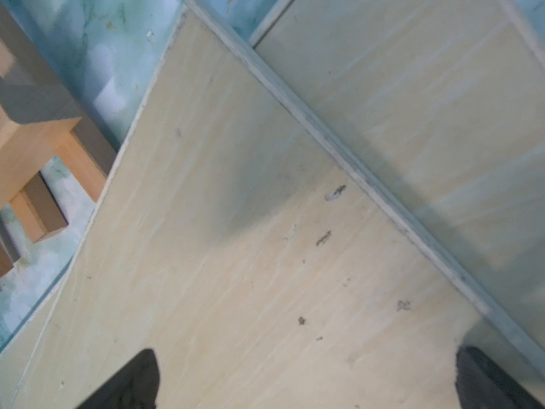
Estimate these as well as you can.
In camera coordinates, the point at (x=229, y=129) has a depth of 114 mm.
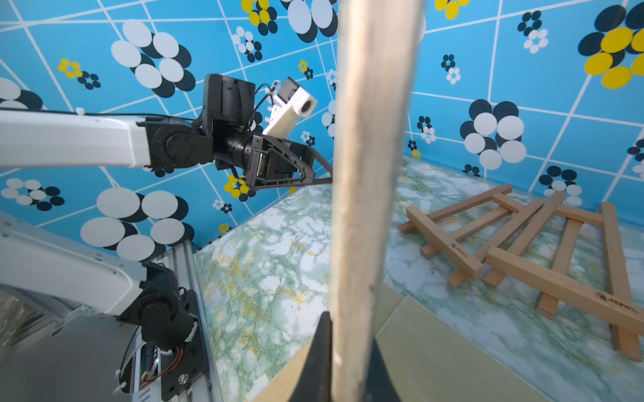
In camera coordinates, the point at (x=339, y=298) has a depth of 65 mm.
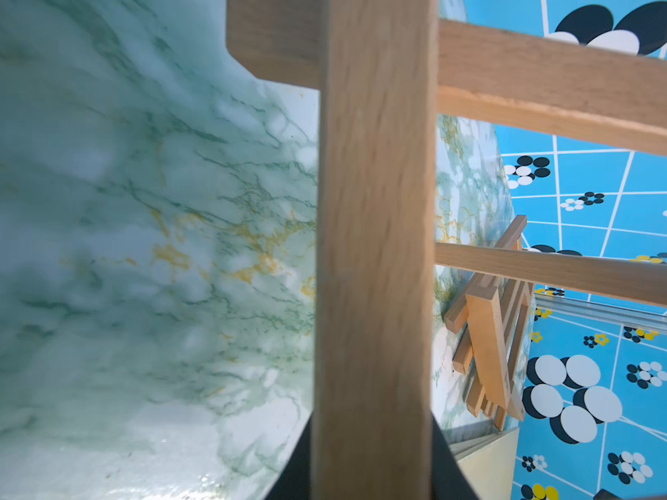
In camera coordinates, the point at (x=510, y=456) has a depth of 564 mm.
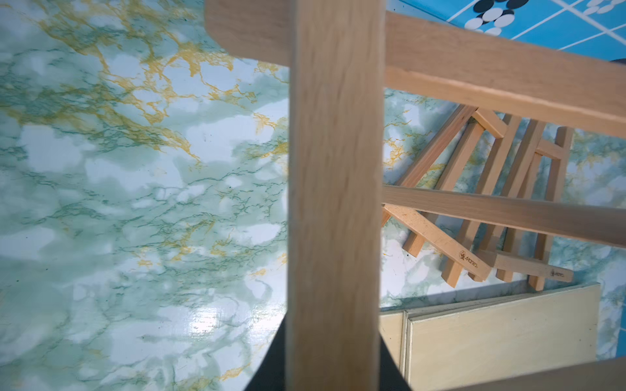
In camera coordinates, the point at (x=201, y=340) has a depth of 257 mm.
